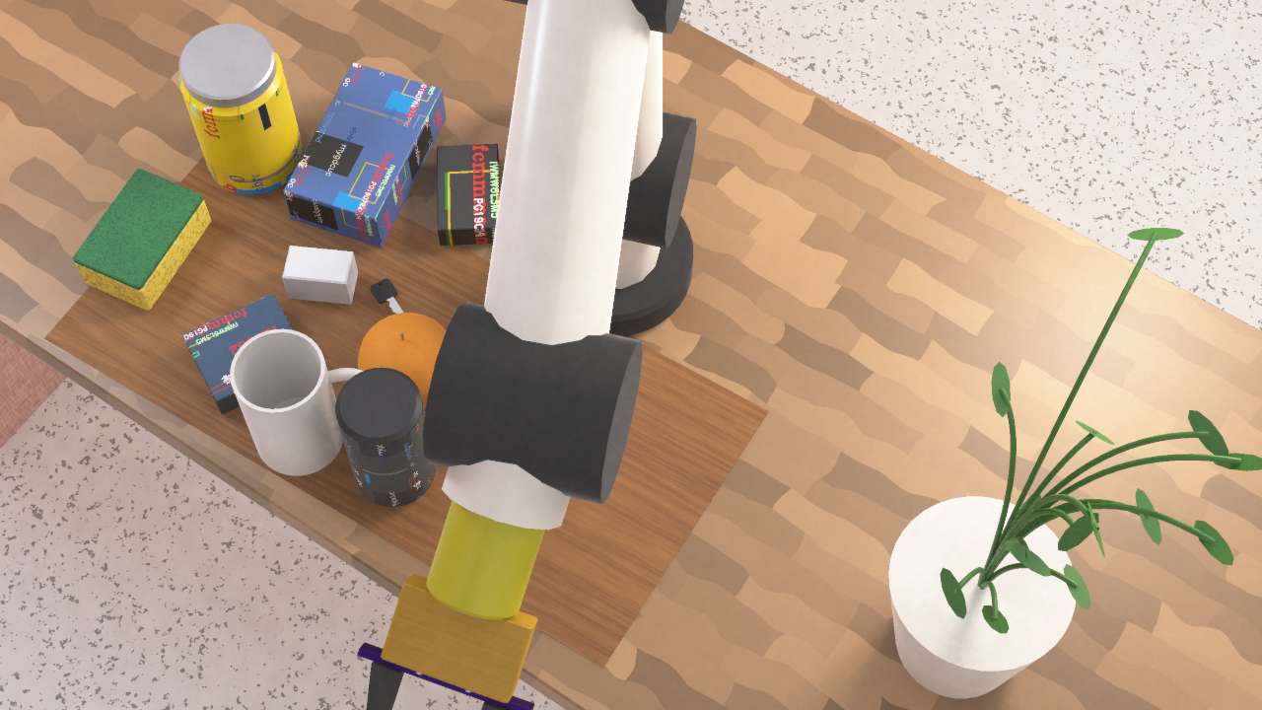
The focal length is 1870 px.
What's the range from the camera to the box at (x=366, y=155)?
It's roughly 5.3 feet from the lens.
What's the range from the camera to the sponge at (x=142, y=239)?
It's roughly 5.2 feet from the lens.
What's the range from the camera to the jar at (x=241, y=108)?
It's roughly 5.1 feet from the lens.
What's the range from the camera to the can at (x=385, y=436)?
It's roughly 4.6 feet from the lens.
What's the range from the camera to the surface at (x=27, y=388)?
It's roughly 7.4 feet from the lens.
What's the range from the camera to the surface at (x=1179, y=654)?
It's roughly 4.8 feet from the lens.
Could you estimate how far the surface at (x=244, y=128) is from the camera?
Estimated at 5.1 feet.
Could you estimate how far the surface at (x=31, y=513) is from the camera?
The surface at (x=31, y=513) sits about 7.4 feet away.
